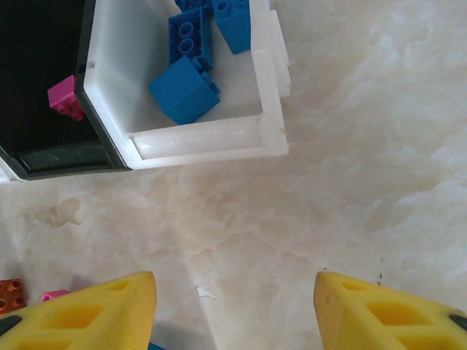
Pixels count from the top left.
1. Which horizontal direction in the camera image points from the blue brick seen at (185, 92) toward the orange-brown lego seen at (12, 295): right or left?
[A] left
[B] right
A
2. Project the centers of the orange-brown lego seen at (12, 295) and the blue lego seen at (190, 33) onto the image's horizontal axis. Which end of the resulting interval, right or left, comes from the blue lego seen at (190, 33)?
[A] left
[B] right
B
3. In OpenGL-style texture coordinates with v = 0 at the bottom of the image, which has the greater v, the orange-brown lego seen at (12, 295) or the blue lego seen at (190, 33)?
[A] the orange-brown lego
[B] the blue lego
B
